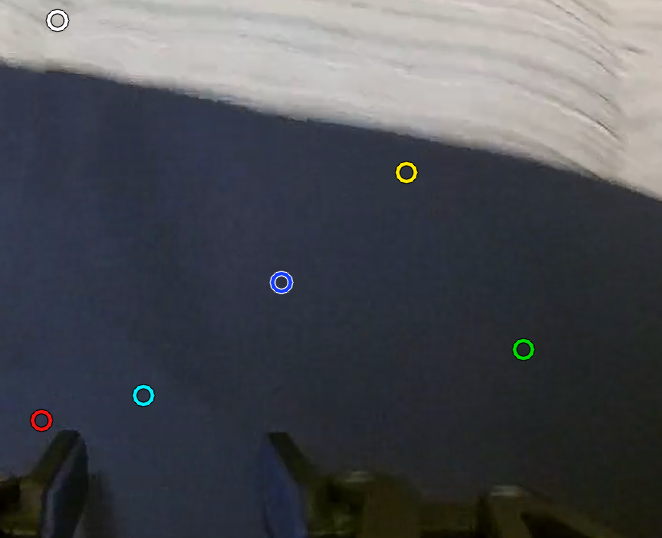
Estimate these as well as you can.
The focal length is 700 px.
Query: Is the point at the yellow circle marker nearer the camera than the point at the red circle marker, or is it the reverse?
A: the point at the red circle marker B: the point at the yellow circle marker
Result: A
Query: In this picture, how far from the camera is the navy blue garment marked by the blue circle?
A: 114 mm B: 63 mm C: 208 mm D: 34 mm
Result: C
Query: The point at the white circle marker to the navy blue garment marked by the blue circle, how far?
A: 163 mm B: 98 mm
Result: A
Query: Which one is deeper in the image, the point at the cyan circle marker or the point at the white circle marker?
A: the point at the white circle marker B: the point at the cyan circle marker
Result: A
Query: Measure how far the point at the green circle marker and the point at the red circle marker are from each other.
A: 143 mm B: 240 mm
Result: A
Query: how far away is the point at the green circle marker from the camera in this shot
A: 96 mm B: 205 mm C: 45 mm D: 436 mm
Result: B
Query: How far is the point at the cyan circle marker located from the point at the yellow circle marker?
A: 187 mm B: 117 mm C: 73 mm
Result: B
